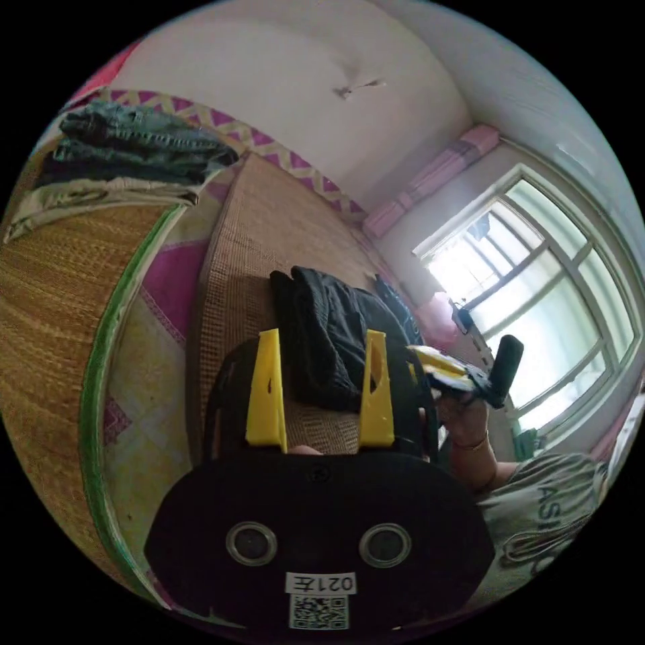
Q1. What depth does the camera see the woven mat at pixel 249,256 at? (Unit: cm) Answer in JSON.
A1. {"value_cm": 36.0}

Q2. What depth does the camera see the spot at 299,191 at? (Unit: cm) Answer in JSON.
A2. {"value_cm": 119.5}

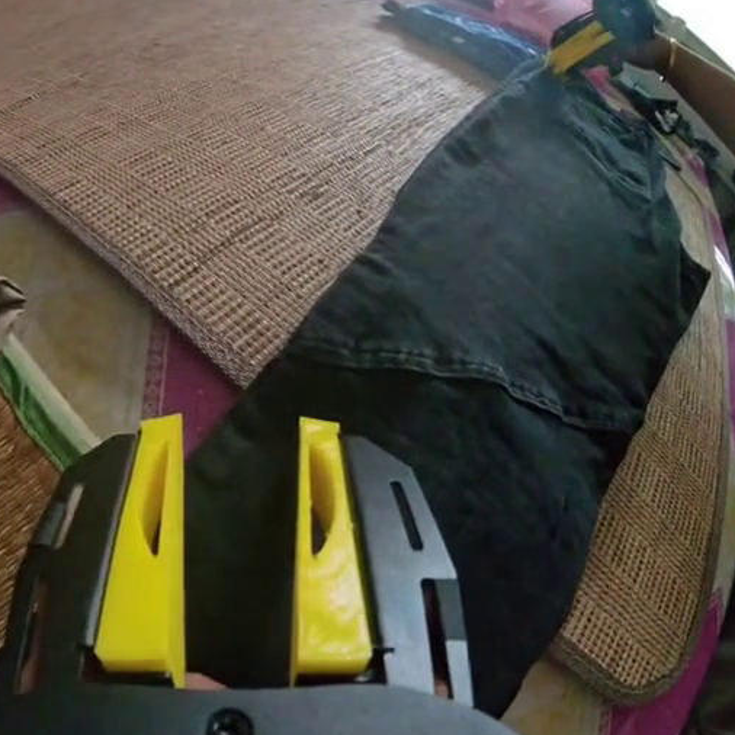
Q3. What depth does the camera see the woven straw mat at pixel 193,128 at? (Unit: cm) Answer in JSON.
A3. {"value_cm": 34.2}

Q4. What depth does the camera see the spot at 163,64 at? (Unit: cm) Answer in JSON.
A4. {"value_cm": 41.0}

